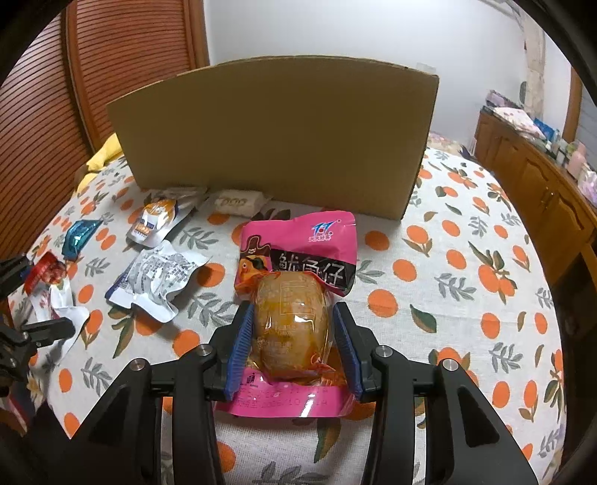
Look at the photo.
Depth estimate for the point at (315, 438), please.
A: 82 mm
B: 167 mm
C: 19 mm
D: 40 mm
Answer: A
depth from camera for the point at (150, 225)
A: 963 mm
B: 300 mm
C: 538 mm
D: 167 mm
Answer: D
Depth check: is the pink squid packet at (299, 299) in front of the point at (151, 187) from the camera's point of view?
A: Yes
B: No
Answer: A
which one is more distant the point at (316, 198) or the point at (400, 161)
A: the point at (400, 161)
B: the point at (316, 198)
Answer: B
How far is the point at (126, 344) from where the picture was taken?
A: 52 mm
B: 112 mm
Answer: B
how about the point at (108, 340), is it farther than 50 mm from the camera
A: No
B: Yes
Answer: B
